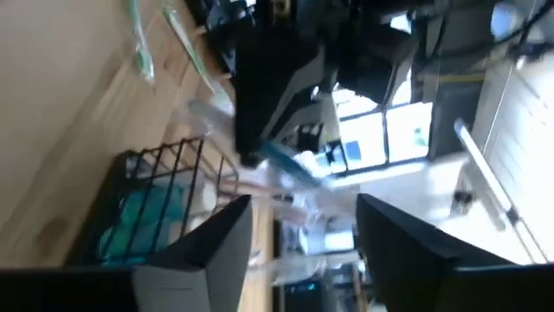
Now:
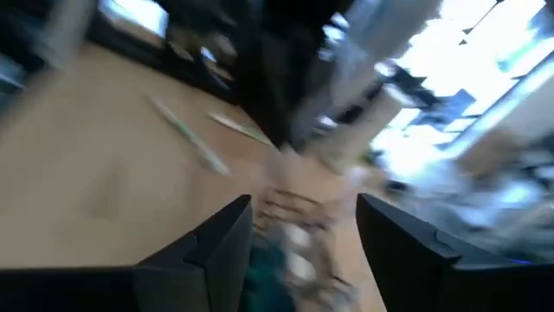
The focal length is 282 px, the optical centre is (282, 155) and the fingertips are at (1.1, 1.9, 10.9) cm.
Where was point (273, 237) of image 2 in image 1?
[182, 181]
